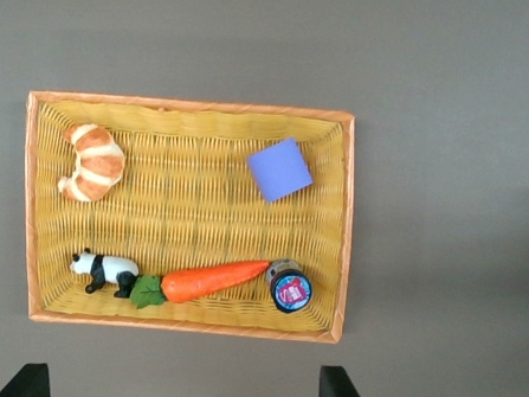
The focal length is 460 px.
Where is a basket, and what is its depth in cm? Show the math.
Location: (187, 207)
Opposite edges: (26, 205), (351, 227)
Span in the image = √((351 - 26)² + (227 - 205)²) = 326 px
Physical span ≈ 39.9 cm
Distance from the camera = focal length · physical span / span in the image = 460 · 39.9 / 326 = 56.3 cm
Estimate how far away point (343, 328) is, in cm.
63.4
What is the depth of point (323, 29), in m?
0.597
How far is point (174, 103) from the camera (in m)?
0.550
